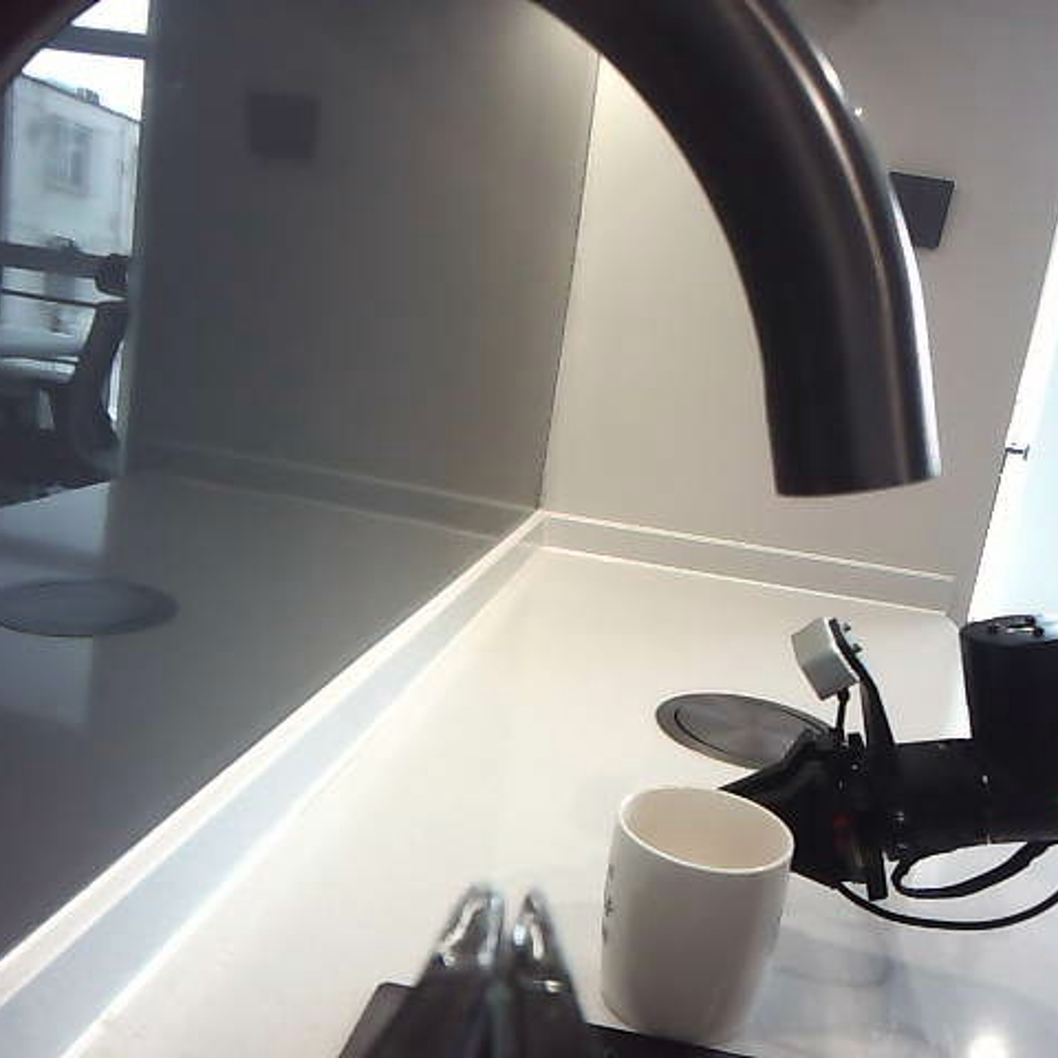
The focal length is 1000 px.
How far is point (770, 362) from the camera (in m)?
0.144
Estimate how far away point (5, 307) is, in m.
0.337
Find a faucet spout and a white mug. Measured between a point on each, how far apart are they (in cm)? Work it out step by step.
Faucet spout: at (730, 76), depth ≈ 13.1 cm
White mug: at (686, 975), depth ≈ 45.9 cm
Gap across the image ≈ 26.3 cm
Depth gap = 45.9 − 13.1 = 32.8 cm
Total distance = √(gap across the image² + depth gap²) = √(26.3² + 32.8²) = 42.0 cm
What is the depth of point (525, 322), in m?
1.108
